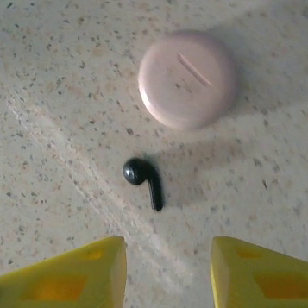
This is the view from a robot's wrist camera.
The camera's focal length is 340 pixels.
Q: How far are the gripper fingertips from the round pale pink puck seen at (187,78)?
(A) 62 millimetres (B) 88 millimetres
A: B
